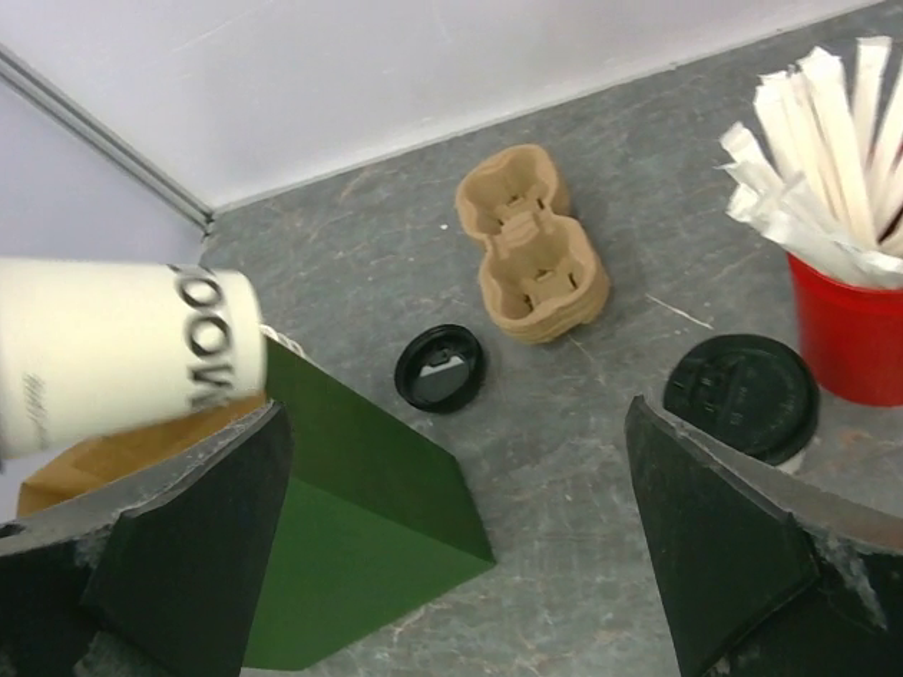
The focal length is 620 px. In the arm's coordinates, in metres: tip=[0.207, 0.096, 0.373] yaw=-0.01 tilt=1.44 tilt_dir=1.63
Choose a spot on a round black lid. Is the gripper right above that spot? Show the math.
Round black lid: pixel (738, 386)
Where the gripper would land: (715, 609)
Gap right in the picture ≈ 0.054 m
Gap up in the picture ≈ 0.108 m
Picture right, in the arm's axes = (cos(yaw), sin(yaw)) = (cos(-0.01), sin(-0.01)) = (1.000, -0.010)
Picture up, in the arm's axes = (-sin(yaw), cos(yaw)) = (0.010, 1.000)
Move = gap right * picture right + gap up * picture up = 0.054 * (1.000, -0.010) + 0.108 * (0.010, 1.000) = (0.055, 0.107) m
Goal = tip + move = (0.207, 0.096) + (0.055, 0.107) = (0.262, 0.203) m
Distance to move = sqrt(0.055^2 + 0.107^2) = 0.120 m
Lined up (within 0.02 m)? 0.120 >= 0.02, so no
